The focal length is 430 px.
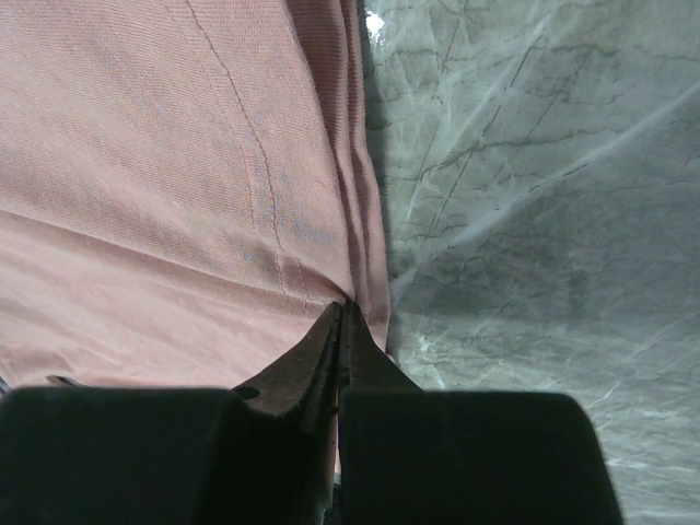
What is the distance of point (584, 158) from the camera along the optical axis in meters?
0.09

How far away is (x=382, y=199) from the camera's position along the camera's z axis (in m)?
0.11

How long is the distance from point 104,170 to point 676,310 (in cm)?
17.2

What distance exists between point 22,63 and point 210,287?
0.304ft

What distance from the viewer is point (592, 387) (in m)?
0.14

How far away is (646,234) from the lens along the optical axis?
9.4 cm

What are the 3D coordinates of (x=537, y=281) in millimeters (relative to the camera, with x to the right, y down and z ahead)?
(49, 6, 116)

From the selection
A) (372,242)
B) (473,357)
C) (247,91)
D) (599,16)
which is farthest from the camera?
(473,357)

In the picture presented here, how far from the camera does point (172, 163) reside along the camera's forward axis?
0.12 meters

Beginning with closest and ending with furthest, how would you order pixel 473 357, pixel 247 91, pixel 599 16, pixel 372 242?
pixel 599 16, pixel 247 91, pixel 372 242, pixel 473 357

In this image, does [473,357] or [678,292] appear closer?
[678,292]

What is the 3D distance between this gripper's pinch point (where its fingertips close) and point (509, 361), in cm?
6.0

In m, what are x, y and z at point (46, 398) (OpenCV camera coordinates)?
(-0.025, 0.011, 0.034)

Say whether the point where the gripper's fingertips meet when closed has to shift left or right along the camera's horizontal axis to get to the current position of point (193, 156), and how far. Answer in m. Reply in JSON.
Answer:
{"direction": "left", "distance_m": 0.041}

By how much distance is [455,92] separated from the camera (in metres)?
0.09

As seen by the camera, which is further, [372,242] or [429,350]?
[429,350]

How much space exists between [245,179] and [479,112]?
0.214 ft

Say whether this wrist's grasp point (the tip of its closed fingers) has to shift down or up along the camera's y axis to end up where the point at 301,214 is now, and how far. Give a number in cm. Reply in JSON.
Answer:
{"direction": "up", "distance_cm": 3.1}

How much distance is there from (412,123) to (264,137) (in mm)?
37

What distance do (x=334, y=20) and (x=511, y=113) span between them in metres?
0.04

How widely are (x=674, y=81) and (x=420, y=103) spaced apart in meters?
0.04

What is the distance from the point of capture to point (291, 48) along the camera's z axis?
85 millimetres

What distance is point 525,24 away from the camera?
0.236 feet

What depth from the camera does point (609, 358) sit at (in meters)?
0.13

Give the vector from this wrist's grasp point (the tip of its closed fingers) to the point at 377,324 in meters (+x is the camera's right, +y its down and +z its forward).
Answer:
(0.012, 0.004, 0.004)

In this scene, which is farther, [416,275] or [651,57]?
[416,275]

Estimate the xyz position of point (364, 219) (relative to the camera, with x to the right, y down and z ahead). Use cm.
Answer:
(0.2, -1.1, 11.6)
